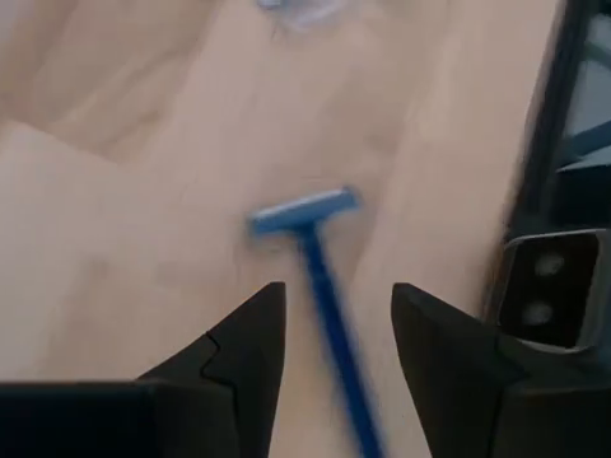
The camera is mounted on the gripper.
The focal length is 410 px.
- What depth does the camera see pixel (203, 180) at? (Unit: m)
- about 0.156 metres
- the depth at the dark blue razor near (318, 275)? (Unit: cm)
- about 15.9 centimetres
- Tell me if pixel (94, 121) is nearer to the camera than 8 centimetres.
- no
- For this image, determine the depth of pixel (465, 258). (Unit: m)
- about 0.174 metres
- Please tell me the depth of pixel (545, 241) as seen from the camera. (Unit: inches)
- about 5.9 inches
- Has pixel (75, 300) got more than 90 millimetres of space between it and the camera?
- yes
